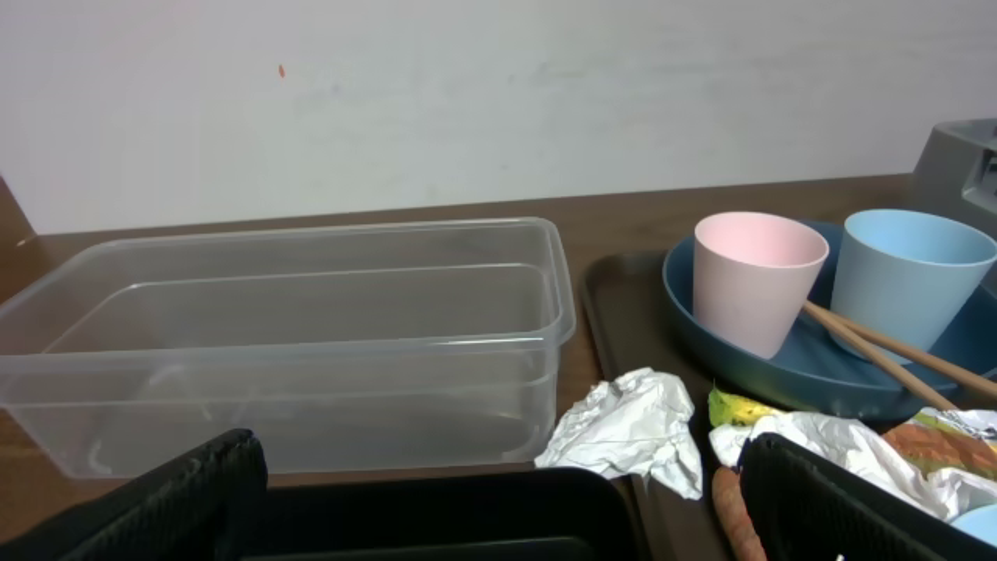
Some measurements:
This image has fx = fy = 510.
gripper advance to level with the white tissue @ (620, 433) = 12.5 cm
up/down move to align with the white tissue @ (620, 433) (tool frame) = down by 10.9 cm
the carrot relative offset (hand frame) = right by 10.6 cm, down by 12.3 cm and forward by 9.5 cm
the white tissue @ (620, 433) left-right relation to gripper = right
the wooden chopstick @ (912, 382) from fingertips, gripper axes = right by 20.1 cm, down by 8.0 cm and forward by 12.9 cm
